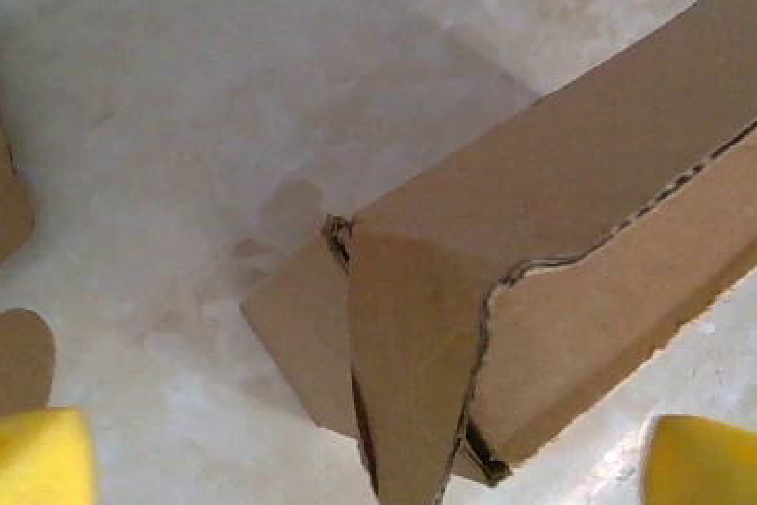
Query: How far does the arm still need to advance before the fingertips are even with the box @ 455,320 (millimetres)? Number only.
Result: 9
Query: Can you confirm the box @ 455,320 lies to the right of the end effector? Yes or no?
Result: yes
